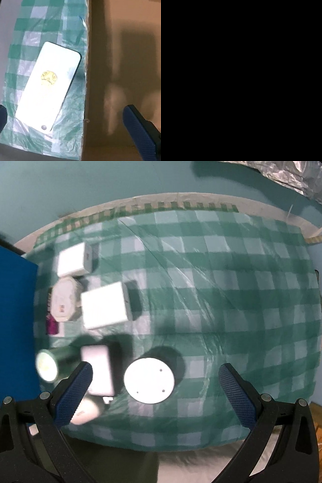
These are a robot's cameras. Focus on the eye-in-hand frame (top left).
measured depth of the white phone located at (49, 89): 25.1 cm
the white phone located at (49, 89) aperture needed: 7.7 cm
